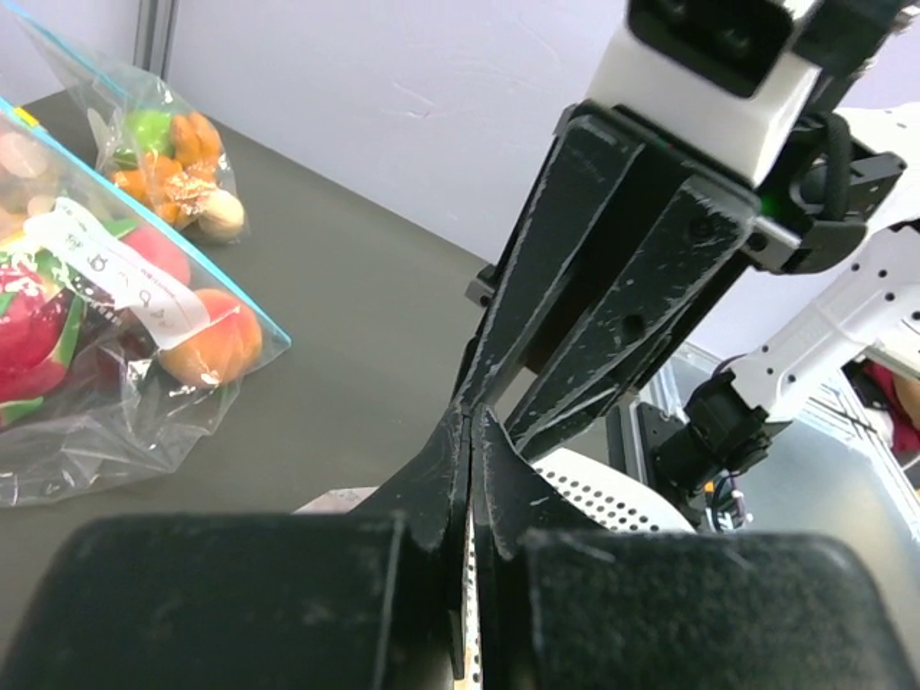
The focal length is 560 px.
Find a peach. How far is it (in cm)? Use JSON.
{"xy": [224, 351], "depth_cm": 40.7}
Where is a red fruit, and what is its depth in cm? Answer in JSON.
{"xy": [145, 240], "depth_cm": 38.2}
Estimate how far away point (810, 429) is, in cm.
92.0
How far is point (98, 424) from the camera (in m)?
0.335
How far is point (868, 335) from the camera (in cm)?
46.4
